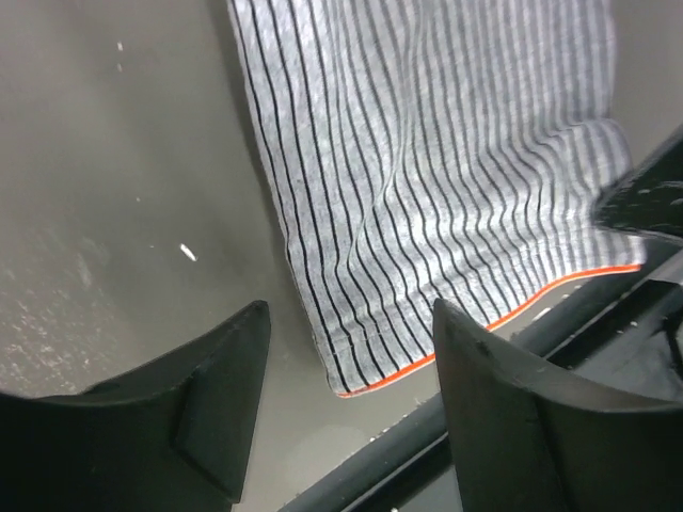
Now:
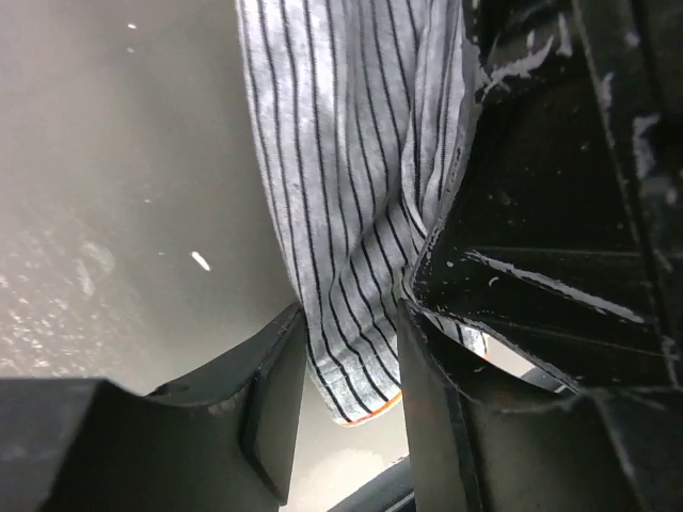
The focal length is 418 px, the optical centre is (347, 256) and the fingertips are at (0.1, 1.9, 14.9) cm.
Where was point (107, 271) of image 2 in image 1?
[104, 264]
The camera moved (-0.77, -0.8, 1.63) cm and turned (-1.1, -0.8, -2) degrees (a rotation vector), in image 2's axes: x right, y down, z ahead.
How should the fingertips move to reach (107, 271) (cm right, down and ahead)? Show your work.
In image 1: (104, 264)
Lens distortion: small
Without the rotation = (104, 264) rotated by (1.1, 0.8, 2) degrees = (112, 248)
Disparity in y = 248 - 271 = -23 px
Pixels from centre = 248 - 256 = -8 px
Depth = (focal length × move down - pixels from centre × move ahead) / disparity = (418 × (-0.8) - (-8) × 1.63) / (-23) = (-334.4 - (-13.04)) / (-23) = -321.36 / (-23) = 14.0 cm
Right of the camera = (x - centre x) × depth / focal length = (107 - 347) × 14.0 / 418 = -8.0 cm
Down from the camera = (y - centre y) × depth / focal length = (271 - 256) × 14.0 / 418 = 0.5 cm
Offset = (right, down, depth) - fingertips = (-8.0, 0.5, 14.0) - (0.1, 1.9, 14.9) = (-8.1, -1.4, -0.9) cm
Is that point where the fingertips would close? no
